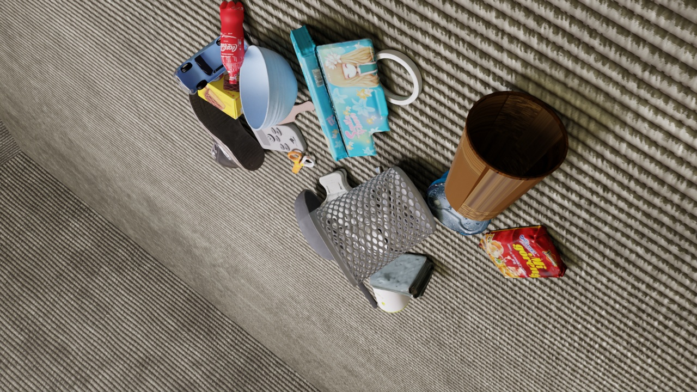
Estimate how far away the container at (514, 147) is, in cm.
70.7
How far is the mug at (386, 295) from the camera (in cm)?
121.7
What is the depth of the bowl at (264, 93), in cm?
92.1
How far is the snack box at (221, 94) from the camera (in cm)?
102.0
